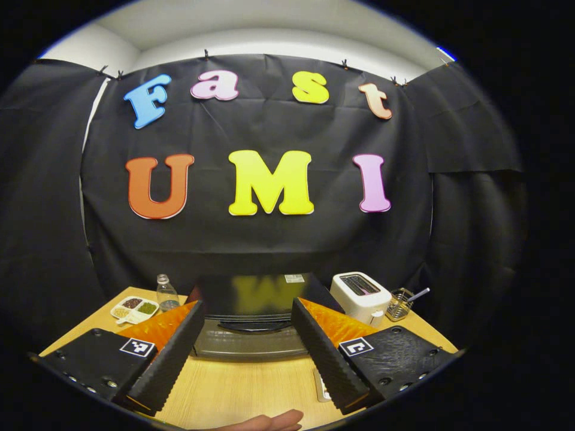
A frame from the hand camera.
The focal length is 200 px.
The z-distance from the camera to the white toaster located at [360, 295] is 0.417 m.
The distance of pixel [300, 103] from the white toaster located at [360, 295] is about 0.869 m.
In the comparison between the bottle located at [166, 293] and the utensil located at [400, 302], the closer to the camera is the bottle.
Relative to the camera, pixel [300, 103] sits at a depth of 0.740 m.
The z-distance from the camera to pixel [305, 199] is 0.764 m.
